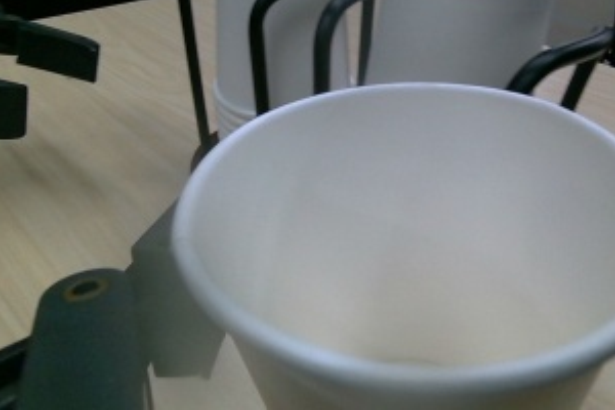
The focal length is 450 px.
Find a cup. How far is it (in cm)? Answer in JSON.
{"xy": [466, 1], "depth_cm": 12.2}
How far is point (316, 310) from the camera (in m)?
0.094
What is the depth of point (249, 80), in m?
0.204
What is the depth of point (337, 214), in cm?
9.2
